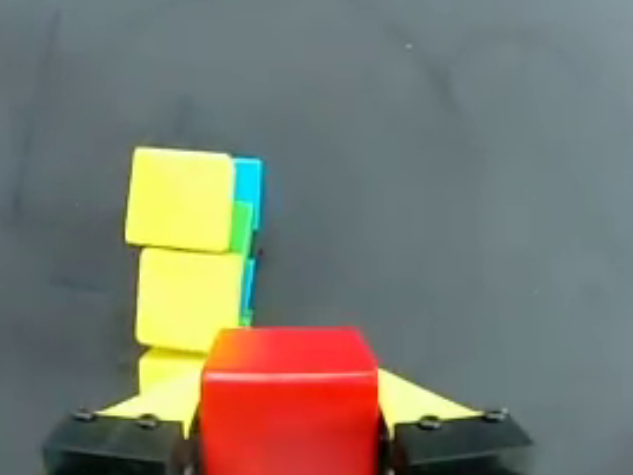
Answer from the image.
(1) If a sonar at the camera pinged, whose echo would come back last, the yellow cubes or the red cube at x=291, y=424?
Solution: the yellow cubes
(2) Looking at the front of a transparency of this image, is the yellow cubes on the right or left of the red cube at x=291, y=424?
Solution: left
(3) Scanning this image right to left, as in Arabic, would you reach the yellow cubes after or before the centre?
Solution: after
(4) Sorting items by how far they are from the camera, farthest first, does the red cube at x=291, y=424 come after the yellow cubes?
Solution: yes
